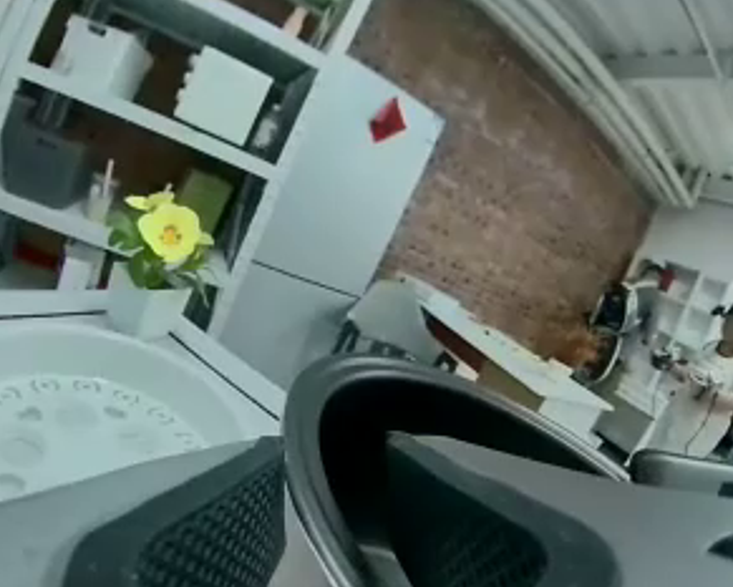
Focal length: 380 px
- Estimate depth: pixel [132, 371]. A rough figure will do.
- Around 1 ft
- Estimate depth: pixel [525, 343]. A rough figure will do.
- Around 11 ft
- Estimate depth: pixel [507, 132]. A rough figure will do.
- Around 8 ft
